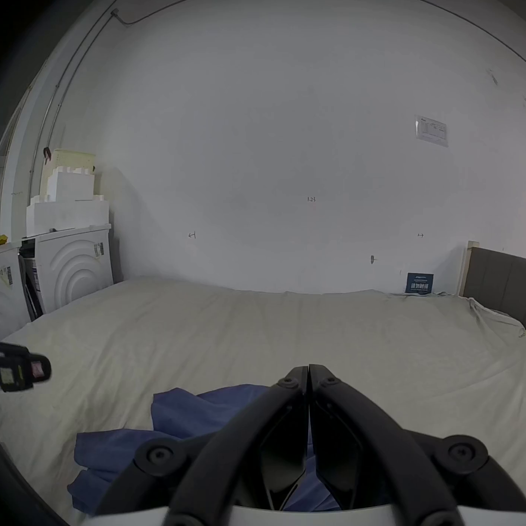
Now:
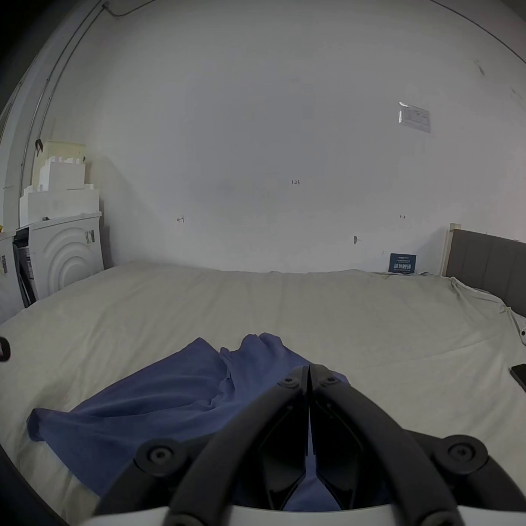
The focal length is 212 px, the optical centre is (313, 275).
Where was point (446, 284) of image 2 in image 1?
[465, 305]
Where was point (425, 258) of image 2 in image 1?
[442, 277]
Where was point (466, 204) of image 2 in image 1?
[483, 220]
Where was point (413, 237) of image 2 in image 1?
[430, 256]
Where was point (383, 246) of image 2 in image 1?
[400, 265]
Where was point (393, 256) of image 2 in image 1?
[410, 275]
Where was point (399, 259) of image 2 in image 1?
[416, 279]
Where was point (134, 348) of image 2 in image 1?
[144, 380]
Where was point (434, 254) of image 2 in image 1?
[451, 273]
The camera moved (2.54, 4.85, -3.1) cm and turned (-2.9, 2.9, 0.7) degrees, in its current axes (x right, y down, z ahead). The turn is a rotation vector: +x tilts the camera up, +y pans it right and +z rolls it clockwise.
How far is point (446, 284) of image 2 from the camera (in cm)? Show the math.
Same point in image 1: (465, 305)
Lens distortion: too large to triangulate
Depth by eye: about 92.2 cm
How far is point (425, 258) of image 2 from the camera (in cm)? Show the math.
Same point in image 1: (442, 277)
Lens distortion: too large to triangulate
Depth by eye: about 117.9 cm
